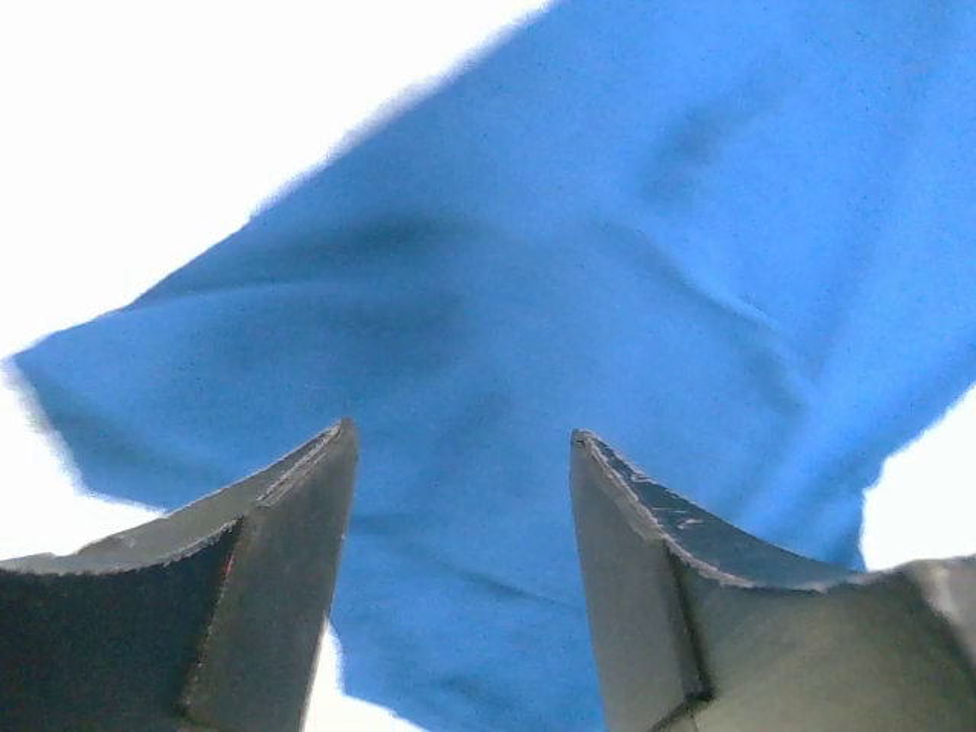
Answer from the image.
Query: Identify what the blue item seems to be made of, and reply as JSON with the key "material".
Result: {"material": "fabric"}
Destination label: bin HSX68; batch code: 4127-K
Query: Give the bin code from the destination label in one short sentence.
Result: The destination bin code is HSX68.
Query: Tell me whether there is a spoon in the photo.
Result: No, there isn't one.
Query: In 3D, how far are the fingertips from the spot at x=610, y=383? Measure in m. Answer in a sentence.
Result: The gap between the jaw tips and the spot at x=610, y=383 is about 0.132 m.
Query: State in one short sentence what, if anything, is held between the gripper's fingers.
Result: The gripper doesn't appear to be holding anything, as its fingers are open above the blue cloth.
